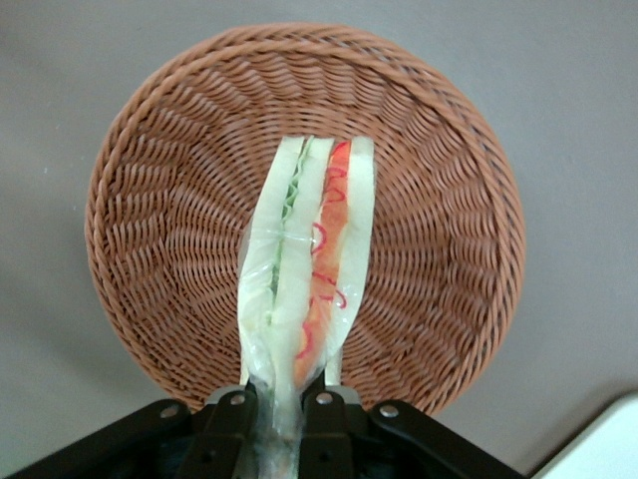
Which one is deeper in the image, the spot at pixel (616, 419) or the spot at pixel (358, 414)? the spot at pixel (616, 419)
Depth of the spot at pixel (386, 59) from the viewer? 8.4 in
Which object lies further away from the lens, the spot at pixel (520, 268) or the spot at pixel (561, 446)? the spot at pixel (561, 446)
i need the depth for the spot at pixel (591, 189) 10.8 in
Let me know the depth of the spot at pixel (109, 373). 14.3 in
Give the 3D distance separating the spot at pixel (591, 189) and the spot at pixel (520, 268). 3.8 in
